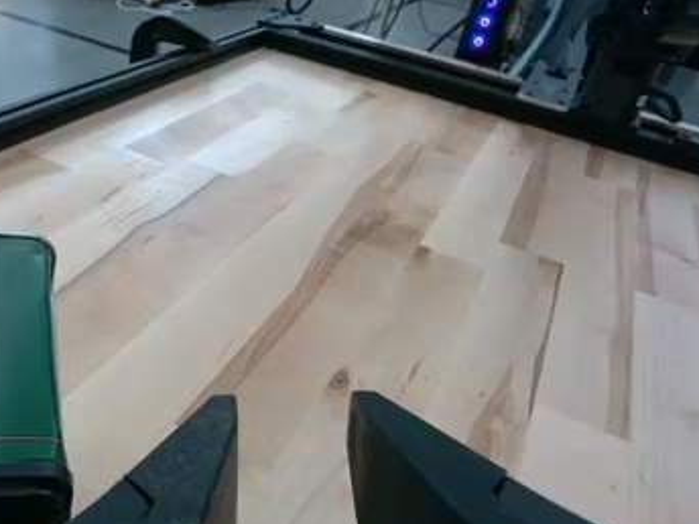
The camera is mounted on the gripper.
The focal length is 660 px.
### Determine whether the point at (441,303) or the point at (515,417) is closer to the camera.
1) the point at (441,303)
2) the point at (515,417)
2

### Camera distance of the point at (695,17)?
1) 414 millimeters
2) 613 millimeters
2

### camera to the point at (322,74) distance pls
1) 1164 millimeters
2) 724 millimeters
2

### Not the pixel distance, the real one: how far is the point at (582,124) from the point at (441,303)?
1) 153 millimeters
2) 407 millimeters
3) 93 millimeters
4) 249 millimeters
2

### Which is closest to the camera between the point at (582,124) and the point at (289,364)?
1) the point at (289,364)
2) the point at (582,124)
1

